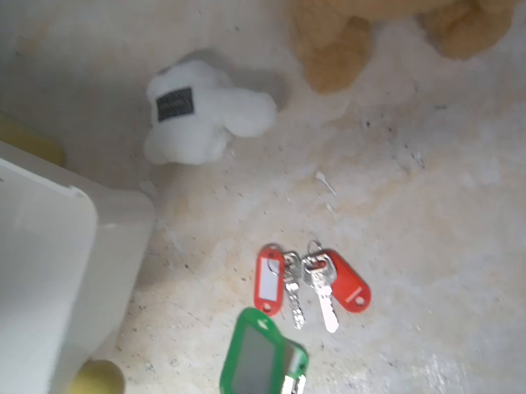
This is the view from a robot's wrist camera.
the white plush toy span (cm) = 8.9
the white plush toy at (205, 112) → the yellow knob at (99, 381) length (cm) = 16.8
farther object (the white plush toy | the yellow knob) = white plush toy
